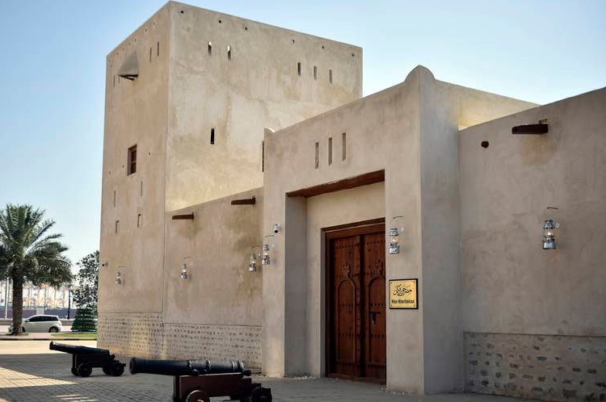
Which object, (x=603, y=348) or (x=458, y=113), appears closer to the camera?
(x=603, y=348)

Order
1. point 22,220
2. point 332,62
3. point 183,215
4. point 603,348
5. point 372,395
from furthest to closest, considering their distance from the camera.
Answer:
1. point 22,220
2. point 332,62
3. point 183,215
4. point 372,395
5. point 603,348

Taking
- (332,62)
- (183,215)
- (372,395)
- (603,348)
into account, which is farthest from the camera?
(332,62)

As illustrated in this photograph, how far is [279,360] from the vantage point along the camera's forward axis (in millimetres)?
14312

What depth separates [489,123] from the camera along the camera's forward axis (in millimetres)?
11387

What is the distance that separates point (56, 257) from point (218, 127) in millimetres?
21127

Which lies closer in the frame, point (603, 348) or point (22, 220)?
point (603, 348)

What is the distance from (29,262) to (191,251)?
21.6 meters

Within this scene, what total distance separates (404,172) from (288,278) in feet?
12.3

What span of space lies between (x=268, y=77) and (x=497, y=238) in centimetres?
1152

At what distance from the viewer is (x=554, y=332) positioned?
10.1 metres

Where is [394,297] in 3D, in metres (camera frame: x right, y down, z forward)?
(1.40, 1.48, 11.73)

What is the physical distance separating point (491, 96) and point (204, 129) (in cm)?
929

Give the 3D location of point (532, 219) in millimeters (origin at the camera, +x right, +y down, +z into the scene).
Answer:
(3162, 251, 10607)

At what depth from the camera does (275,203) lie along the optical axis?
48.9ft

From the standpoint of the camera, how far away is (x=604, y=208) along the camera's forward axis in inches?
379

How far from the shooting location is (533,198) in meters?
10.6

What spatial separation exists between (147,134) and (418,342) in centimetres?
1229

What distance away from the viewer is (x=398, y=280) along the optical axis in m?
11.7

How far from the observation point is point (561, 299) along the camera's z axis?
33.1 ft

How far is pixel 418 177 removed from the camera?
11474 millimetres

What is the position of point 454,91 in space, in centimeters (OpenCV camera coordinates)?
(239, -173, 1214)
